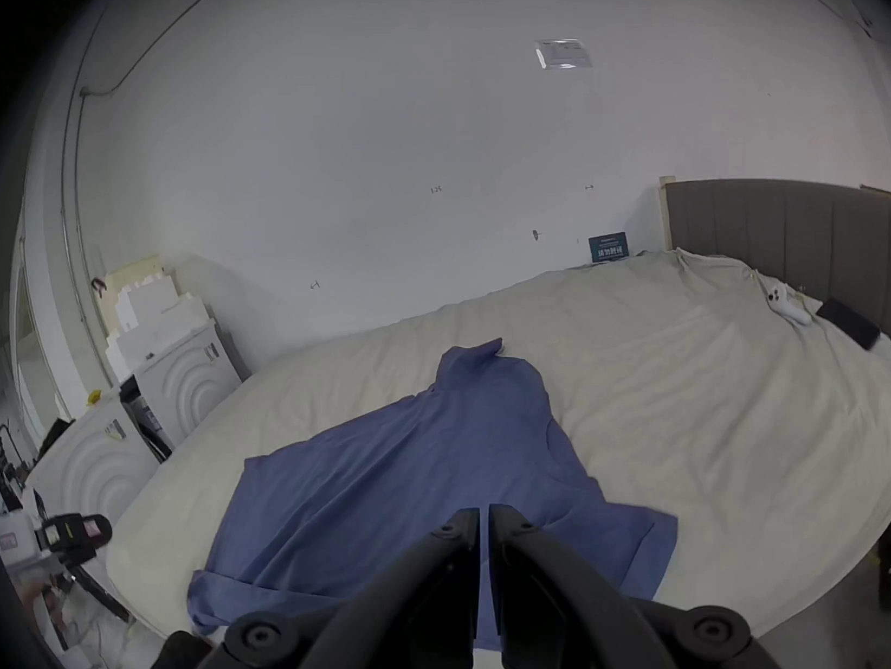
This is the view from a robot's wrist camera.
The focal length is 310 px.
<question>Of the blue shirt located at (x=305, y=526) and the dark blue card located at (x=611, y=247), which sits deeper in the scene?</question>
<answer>The dark blue card is further.</answer>
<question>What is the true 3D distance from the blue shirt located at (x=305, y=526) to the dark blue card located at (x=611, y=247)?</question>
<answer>roughly 139.1 cm</answer>
